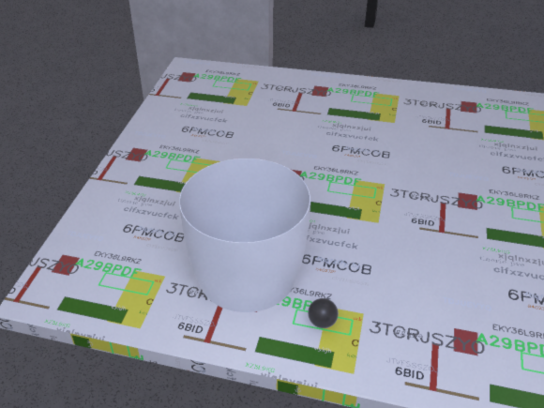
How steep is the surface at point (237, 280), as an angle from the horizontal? roughly 85 degrees
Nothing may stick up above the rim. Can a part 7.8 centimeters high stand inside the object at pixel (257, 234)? yes
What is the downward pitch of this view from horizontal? roughly 41 degrees
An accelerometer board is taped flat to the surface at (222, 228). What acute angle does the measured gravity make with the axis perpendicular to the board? roughly 79 degrees
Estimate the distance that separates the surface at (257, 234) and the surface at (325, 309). roughly 19.0 centimeters
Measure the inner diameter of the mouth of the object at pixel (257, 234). roughly 16.8 centimeters
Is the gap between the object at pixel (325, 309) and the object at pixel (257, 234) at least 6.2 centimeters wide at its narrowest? no
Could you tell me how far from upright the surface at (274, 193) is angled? roughly 3 degrees
